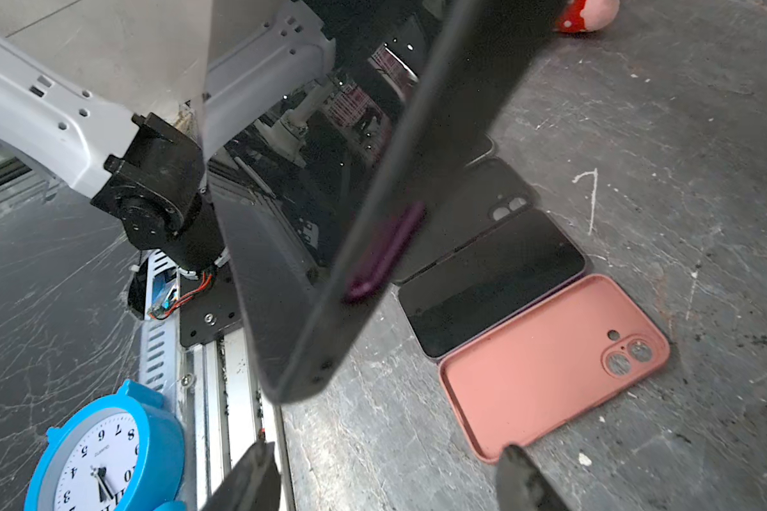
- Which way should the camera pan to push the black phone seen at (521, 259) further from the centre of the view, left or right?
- Left.
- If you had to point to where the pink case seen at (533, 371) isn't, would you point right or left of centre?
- Left.
